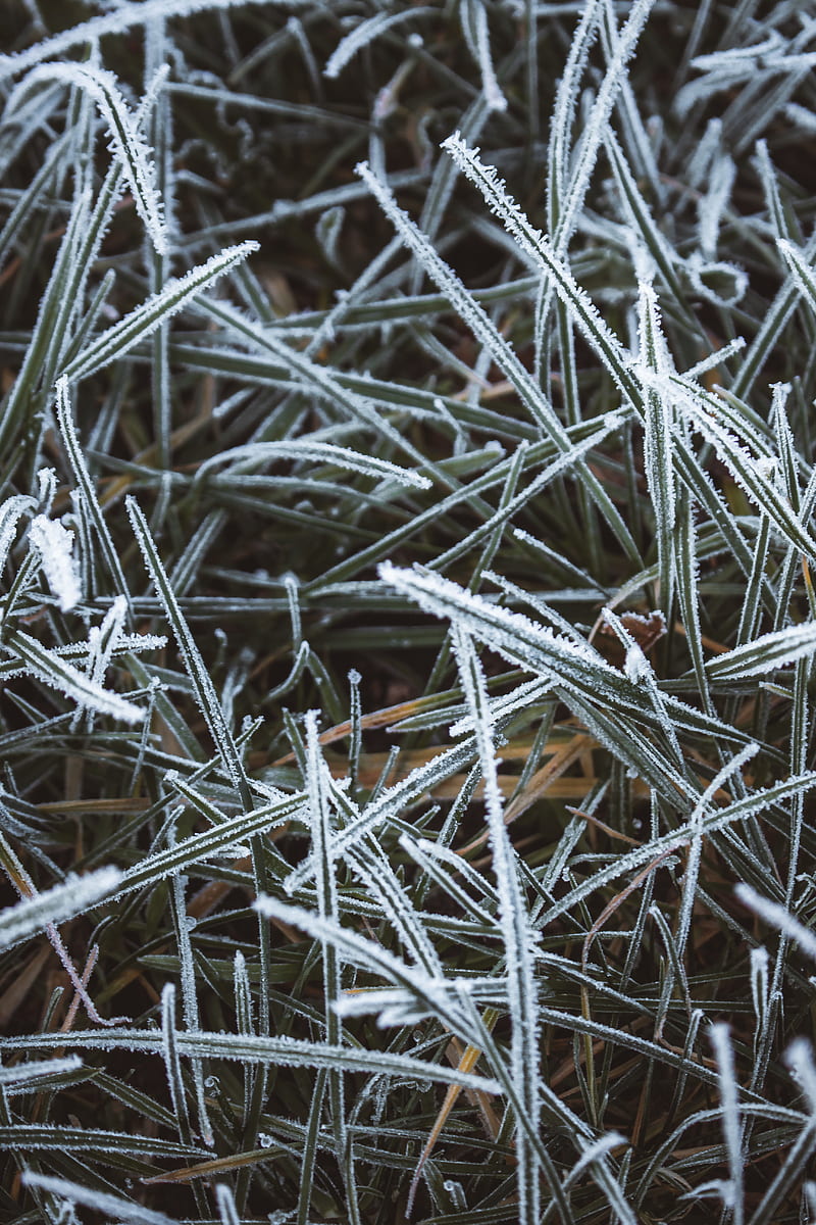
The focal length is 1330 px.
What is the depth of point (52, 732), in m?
0.294
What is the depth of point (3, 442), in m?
0.309
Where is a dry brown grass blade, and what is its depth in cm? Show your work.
Pixel: (213, 1166)
Endpoints: (143, 1182), (283, 1150)
Size in pixels = √((283 - 143)² + (1182 - 1150)²) = 144 px
Real size ≈ 2.7 cm
Distance = focal length · real size / size in pixels = 1330 · 2.7 / 144 = 24.9 cm
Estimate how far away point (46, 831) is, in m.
0.294
